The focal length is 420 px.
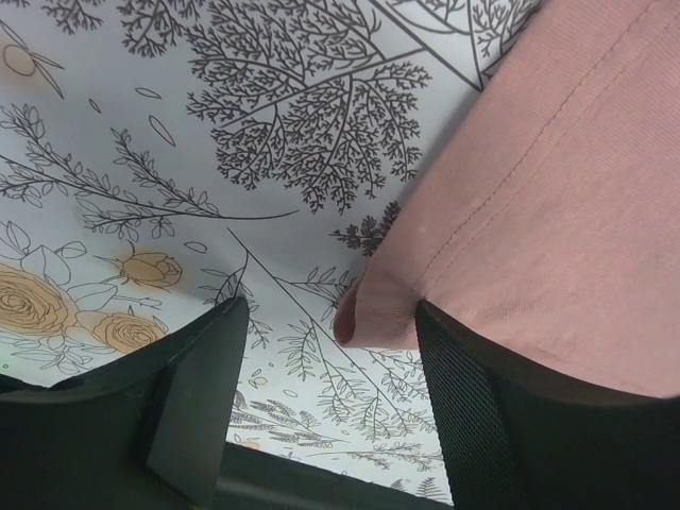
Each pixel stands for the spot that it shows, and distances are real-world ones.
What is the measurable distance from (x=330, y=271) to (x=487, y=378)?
0.069 metres

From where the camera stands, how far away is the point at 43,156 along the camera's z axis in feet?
0.362

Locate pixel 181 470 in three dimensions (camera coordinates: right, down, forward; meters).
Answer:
(-0.033, 0.046, 0.089)

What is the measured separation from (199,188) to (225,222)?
1.3cm

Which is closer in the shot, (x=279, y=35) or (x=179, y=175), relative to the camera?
(x=279, y=35)

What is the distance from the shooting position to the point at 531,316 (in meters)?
0.151

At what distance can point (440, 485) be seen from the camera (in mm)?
270

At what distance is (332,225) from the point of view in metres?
0.127

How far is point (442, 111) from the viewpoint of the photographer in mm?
103

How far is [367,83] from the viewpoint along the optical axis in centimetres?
9.8

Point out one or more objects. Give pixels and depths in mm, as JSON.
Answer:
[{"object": "shirt", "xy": [553, 213], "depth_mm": 122}]

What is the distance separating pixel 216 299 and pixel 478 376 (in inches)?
3.77

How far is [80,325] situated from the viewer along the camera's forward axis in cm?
15.8

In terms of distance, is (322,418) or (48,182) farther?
(322,418)

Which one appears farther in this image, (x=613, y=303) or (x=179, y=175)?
(x=613, y=303)

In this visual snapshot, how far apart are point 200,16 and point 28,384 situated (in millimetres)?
181

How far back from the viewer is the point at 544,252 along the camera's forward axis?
132mm

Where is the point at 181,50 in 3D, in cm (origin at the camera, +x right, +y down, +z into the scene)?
(-3.4, -4.7, 9.3)
